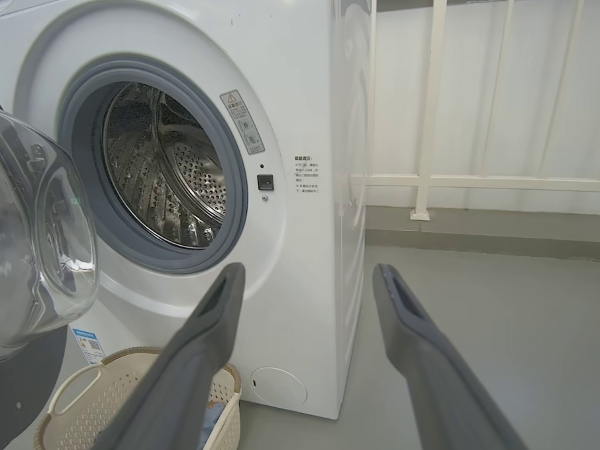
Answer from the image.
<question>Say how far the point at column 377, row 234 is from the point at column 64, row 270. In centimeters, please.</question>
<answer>I'd say 96.6 centimeters.</answer>
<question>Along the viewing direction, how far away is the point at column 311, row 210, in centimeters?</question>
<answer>40.4 centimeters from the camera.</answer>
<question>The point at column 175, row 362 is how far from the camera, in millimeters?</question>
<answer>It's about 65 millimeters away.</answer>
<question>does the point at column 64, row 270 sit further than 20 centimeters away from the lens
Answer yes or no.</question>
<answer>yes</answer>
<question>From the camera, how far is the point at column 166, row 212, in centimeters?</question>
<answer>The camera is 62.8 centimeters from the point at column 166, row 212.</answer>
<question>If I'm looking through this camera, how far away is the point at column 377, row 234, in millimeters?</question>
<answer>Maybe 1156 millimeters.</answer>
